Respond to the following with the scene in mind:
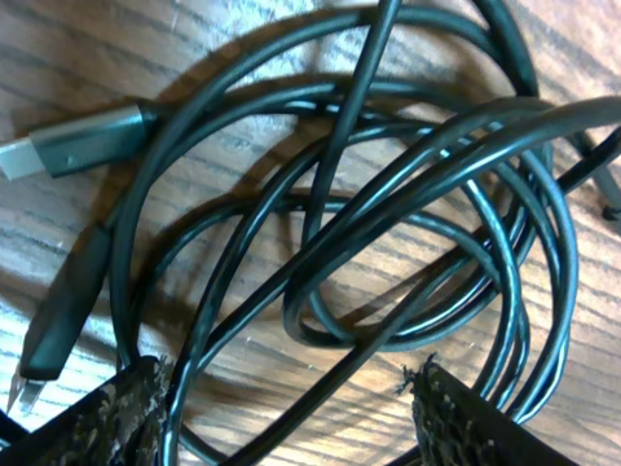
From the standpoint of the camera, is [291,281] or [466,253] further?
[466,253]

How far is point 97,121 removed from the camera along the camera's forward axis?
3.16 inches

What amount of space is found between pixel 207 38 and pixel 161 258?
0.168ft

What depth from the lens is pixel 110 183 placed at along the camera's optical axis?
9.2 centimetres

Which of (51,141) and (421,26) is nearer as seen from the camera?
(51,141)

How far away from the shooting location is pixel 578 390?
0.191 m

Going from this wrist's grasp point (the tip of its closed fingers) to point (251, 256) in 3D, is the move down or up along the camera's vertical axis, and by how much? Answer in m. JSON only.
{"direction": "up", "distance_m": 0.028}

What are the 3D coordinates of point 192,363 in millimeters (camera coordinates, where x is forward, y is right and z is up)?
(104, -30, -33)

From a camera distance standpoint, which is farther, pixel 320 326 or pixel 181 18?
pixel 320 326

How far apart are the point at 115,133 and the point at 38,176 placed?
2.1 cm

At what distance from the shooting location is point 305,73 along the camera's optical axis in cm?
9.8

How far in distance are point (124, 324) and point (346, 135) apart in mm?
65

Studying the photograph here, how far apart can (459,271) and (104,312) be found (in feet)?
0.343

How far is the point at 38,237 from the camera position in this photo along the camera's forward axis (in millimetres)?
91

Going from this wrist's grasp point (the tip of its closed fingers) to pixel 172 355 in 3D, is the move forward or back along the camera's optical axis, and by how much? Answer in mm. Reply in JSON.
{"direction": "forward", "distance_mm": 19}

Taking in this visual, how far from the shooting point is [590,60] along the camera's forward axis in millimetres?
123

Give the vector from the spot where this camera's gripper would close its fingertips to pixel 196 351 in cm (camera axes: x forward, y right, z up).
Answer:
(0.8, -2.4, 0.5)

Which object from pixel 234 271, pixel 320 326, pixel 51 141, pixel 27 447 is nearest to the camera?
pixel 27 447

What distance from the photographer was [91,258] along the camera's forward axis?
8.8 centimetres

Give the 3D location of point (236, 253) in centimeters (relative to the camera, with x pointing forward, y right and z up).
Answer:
(9.9, -1.8, -0.5)

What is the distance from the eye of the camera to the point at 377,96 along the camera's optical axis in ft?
0.338

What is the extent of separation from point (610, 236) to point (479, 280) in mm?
64

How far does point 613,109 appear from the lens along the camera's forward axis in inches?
3.23

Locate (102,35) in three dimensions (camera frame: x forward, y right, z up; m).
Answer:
(0.081, -0.041, 0.039)

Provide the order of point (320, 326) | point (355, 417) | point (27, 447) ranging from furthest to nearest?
point (355, 417) > point (320, 326) > point (27, 447)

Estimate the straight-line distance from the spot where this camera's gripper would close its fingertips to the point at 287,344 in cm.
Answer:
3.1

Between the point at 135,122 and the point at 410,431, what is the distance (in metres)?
0.146
